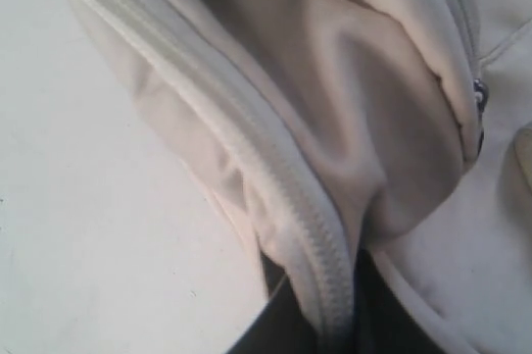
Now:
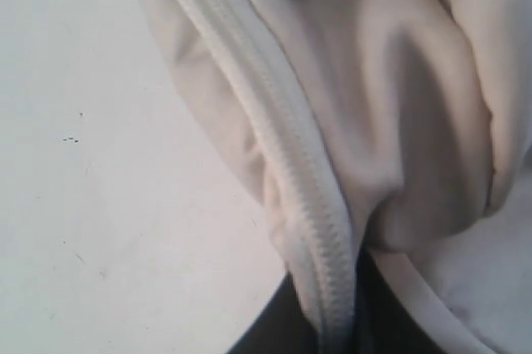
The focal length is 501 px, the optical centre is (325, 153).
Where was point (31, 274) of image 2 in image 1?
out of view
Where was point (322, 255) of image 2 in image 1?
moved
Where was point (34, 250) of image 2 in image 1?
out of view
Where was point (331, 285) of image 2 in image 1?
moved
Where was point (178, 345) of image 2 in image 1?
out of view
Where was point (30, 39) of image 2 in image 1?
out of view
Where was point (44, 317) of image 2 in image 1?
out of view
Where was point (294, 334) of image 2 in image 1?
on the gripper
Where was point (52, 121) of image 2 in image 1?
out of view
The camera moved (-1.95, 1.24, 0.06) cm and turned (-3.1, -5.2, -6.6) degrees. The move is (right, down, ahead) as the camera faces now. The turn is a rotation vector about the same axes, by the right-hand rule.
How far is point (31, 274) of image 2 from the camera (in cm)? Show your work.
Match in image 1: out of view, so can't triangulate
Depth by eye ≈ 28.2 cm
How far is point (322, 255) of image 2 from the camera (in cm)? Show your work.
Match in image 1: it moved, so can't triangulate
Depth by eye ≈ 9.2 cm
